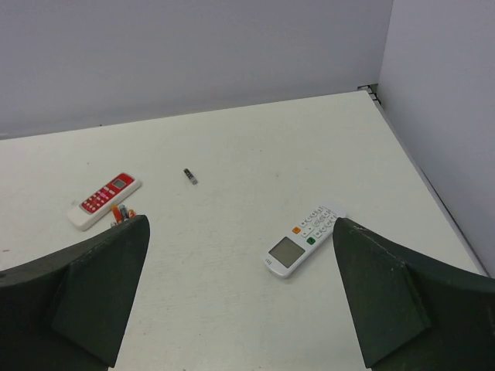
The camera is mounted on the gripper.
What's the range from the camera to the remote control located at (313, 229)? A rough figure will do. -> 43 centimeters
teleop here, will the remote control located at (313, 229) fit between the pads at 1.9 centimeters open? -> no
